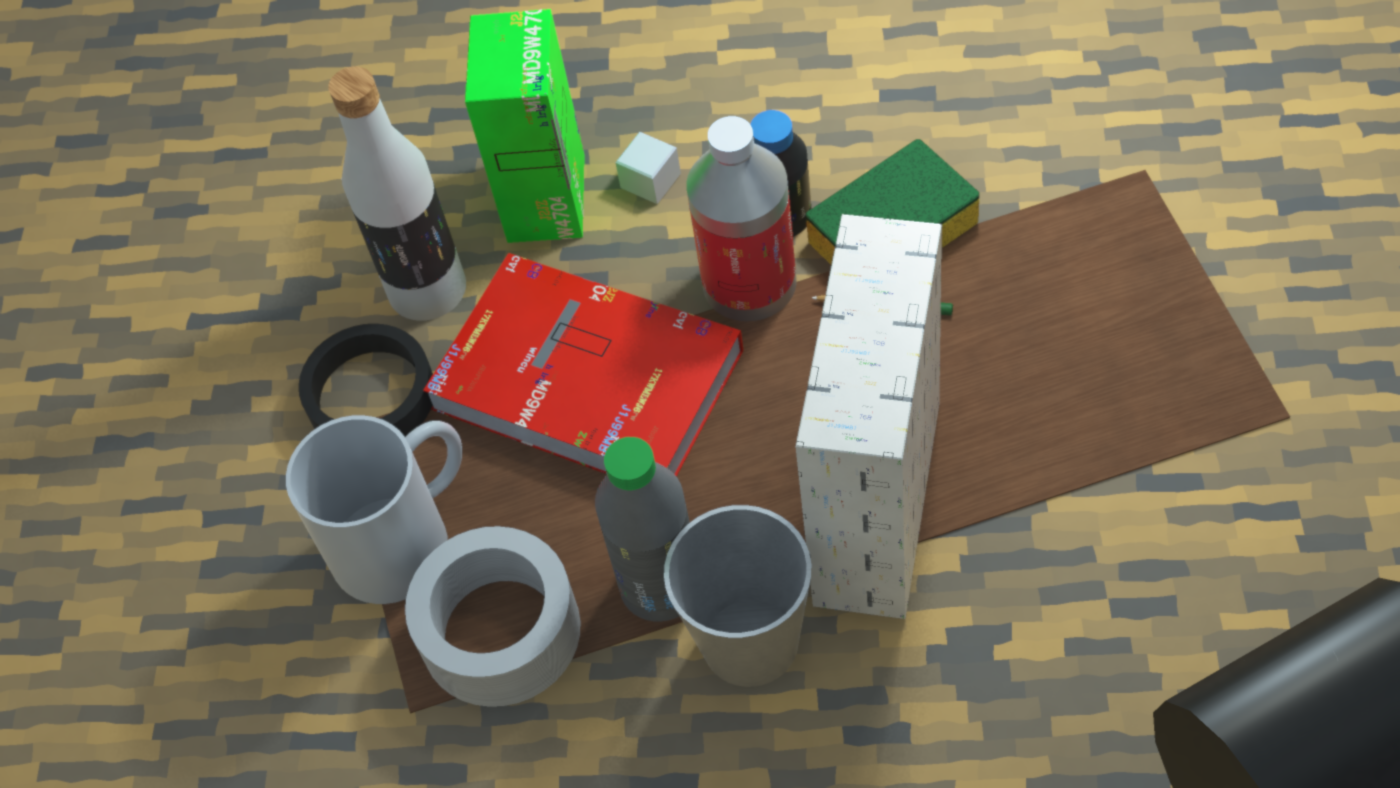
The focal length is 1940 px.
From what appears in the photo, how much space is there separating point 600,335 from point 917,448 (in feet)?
0.941

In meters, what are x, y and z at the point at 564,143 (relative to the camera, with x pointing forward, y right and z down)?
(1.408, -0.098, -0.181)

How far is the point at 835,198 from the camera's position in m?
1.427

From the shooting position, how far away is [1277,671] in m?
0.839

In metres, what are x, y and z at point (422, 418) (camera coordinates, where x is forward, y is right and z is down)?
(1.397, -0.199, 0.018)

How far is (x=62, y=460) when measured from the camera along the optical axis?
1.415m

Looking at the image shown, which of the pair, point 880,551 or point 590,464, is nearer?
point 880,551

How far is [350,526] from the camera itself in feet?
4.040

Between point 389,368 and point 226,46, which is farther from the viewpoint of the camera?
point 226,46

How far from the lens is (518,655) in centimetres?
124.1

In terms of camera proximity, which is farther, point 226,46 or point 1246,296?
point 226,46

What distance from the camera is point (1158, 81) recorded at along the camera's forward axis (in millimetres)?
1504

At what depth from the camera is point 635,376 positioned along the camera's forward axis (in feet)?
4.499

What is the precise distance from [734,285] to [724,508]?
0.222 meters

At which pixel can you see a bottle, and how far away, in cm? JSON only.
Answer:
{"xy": [742, 224], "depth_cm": 132.1}

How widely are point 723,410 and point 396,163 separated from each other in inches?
11.24

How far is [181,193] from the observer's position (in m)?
1.540

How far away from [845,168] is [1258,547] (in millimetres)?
427
